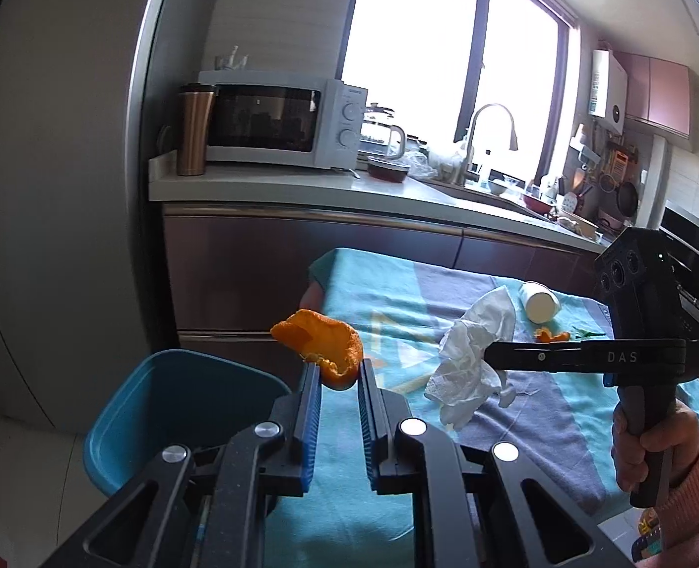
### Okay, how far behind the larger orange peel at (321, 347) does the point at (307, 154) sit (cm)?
58.3

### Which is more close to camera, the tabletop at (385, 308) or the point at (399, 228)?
tabletop at (385, 308)

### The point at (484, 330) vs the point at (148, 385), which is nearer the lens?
point at (484, 330)

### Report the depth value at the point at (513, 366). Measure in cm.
17.7

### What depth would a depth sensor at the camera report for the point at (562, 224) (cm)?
105.3

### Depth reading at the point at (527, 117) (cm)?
139.4

